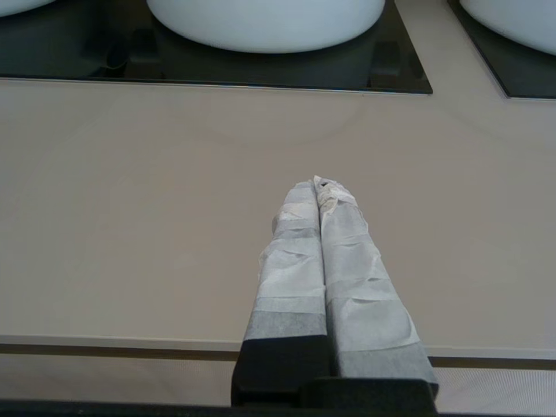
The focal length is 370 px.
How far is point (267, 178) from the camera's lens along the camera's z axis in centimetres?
30.8

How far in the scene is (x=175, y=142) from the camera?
0.333 meters

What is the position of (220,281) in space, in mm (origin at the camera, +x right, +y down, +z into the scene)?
(-39, 49, 251)

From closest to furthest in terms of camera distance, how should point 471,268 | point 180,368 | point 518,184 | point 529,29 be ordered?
point 180,368 < point 471,268 < point 518,184 < point 529,29

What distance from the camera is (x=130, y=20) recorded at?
0.465m

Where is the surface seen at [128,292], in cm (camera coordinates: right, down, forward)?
(-9.7, 5.5, 24.4)

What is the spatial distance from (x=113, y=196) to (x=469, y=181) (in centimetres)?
29.2

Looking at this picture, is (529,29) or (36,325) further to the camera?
(529,29)

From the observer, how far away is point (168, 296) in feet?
0.799

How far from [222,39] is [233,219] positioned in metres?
0.230

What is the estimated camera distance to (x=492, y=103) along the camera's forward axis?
0.378m

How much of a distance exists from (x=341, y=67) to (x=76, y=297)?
1.106 ft

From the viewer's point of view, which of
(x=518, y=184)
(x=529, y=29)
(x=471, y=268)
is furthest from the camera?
(x=529, y=29)

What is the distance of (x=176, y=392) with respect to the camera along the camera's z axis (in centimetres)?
23.3

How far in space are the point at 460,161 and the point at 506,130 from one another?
0.242 feet

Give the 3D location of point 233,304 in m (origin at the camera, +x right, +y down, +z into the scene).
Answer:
(-0.029, 0.062, 0.241)

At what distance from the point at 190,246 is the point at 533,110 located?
1.192 feet

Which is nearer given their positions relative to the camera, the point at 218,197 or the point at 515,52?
the point at 218,197

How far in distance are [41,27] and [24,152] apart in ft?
0.736

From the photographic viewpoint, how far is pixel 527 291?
24.9 centimetres

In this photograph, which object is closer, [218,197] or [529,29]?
[218,197]

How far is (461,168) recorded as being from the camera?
0.320 metres

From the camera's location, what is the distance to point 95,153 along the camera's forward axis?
324 millimetres
